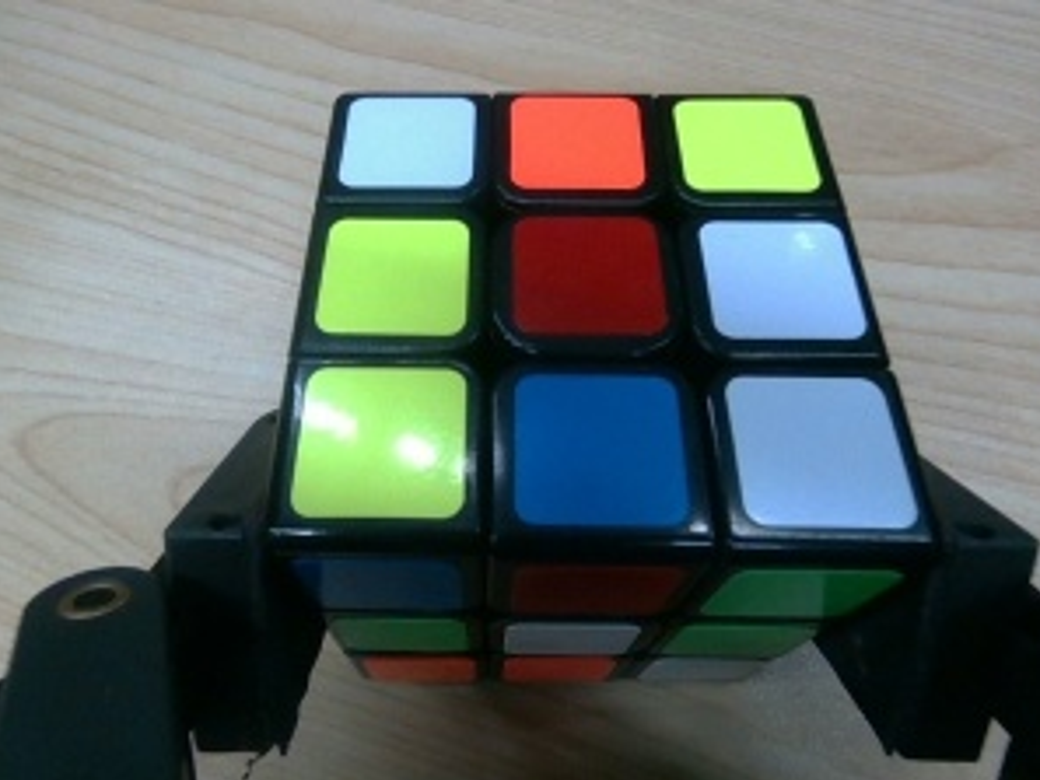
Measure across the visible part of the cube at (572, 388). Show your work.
Actual size ≈ 5.0 cm
Edge pixels: (288, 388), (894, 388)
Size in the image = 894 - 288 = 606 px
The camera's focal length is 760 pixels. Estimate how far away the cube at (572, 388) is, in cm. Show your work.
Distance = focal length · actual size / size in the image = 760 · 5.0 / 606 = 6.3 cm
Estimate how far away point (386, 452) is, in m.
0.060
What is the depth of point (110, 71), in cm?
17.5
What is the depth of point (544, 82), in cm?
17.2
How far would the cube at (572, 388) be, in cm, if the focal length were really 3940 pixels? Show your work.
Distance = focal length · actual size / size in the image = 3940 · 5.0 / 606 = 32.5 cm
